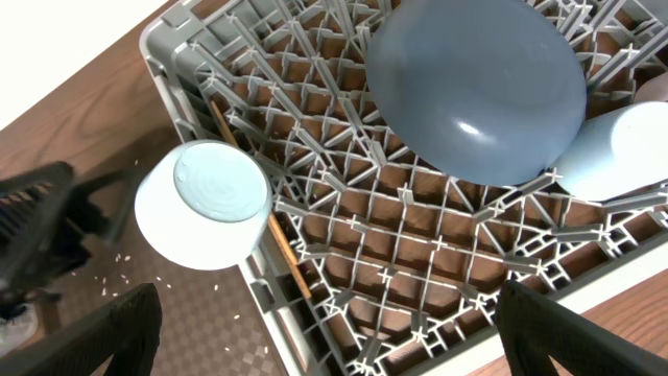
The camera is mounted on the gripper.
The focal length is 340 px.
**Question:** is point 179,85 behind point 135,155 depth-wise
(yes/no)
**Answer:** No.

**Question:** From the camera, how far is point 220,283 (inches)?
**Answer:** The depth is 16.4 in.

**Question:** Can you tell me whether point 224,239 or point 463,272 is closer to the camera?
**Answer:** I'd say point 224,239.

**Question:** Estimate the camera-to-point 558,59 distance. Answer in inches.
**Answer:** About 10.7 in.

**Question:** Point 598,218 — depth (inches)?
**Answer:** It's about 12.6 in away.

